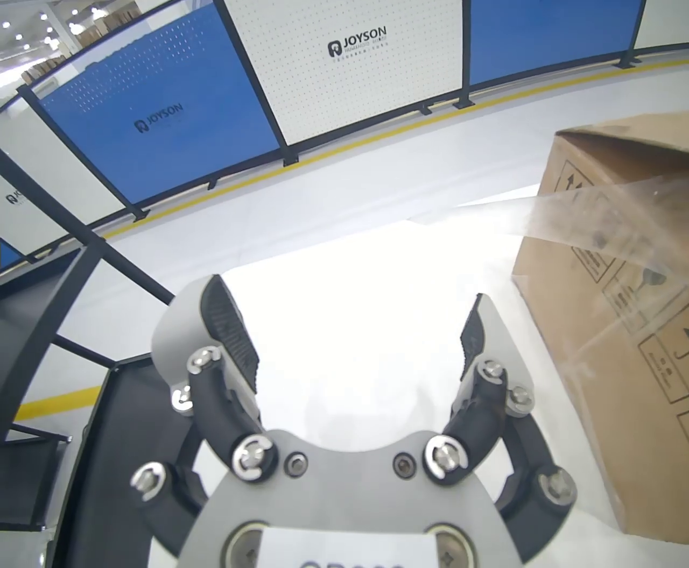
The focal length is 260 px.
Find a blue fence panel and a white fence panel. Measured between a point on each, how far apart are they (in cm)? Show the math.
Blue fence panel: pixel (157, 118), depth: about 175.8 cm
White fence panel: pixel (359, 47), depth: about 165.7 cm
Offset across the image: about 150.4 cm
Depth offset = 175.8 - 165.7 = 10.1 cm
Distance = sqrt(offset across the image^2 + depth offset^2) = sqrt(150.4^2 + 10.1^2) = 150.7 cm
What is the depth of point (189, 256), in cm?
168.2
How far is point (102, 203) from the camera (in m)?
2.101
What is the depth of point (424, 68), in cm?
179.4
